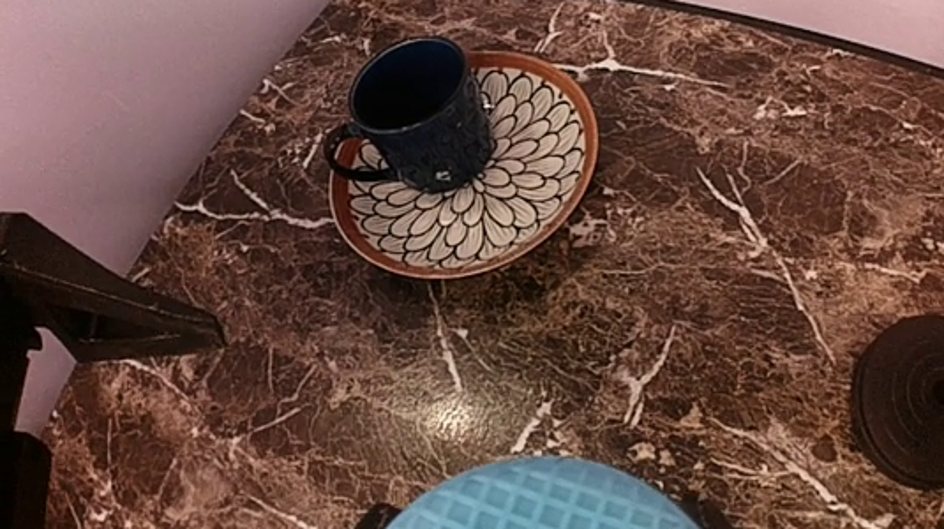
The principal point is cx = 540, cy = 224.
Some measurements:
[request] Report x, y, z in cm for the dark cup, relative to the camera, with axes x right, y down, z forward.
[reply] (-10.1, -10.0, 43.8)
